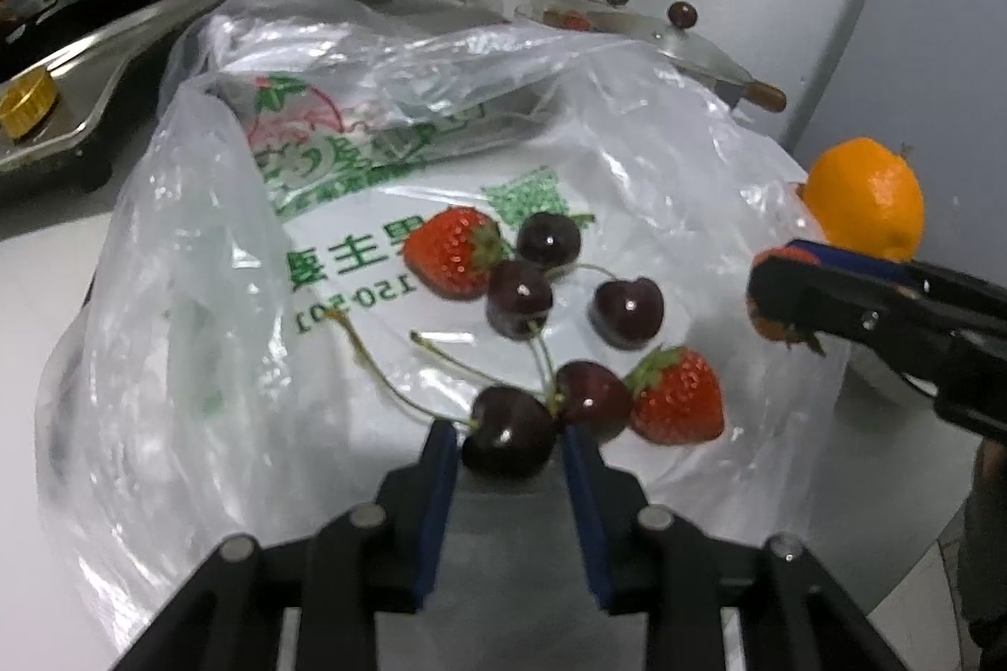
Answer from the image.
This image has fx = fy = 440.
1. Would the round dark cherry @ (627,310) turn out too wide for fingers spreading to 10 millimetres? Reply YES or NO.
YES
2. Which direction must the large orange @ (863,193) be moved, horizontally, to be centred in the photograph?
left
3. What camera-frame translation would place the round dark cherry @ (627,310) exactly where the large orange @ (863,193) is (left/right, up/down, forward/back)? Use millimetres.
right 164, up 72, forward 27
